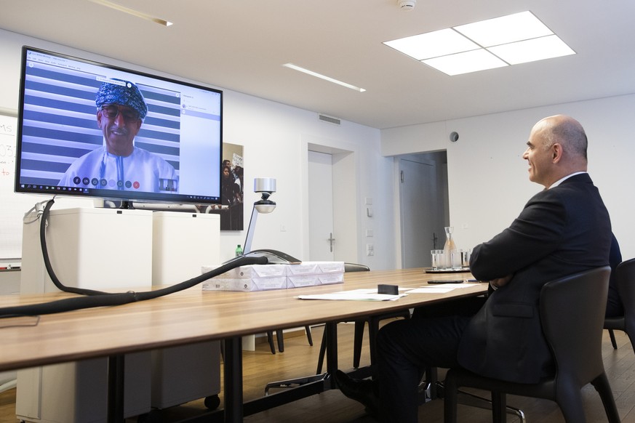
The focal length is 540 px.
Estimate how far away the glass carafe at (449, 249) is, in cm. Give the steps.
Endpoints: (450, 226), (450, 268)
Actual size: about 22.5 cm
Size in the image = 268 - 226 = 42 px
Depth = focal length * actual size / size in the image = 540 * 22.5 / 42 = 289.3 cm
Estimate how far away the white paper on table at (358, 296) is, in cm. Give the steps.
Endpoints: (299, 295), (404, 295)
Actual size: about 27.9 cm
Size in the image = 404 - 299 = 105 px
Depth = focal length * actual size / size in the image = 540 * 27.9 / 105 = 143.5 cm
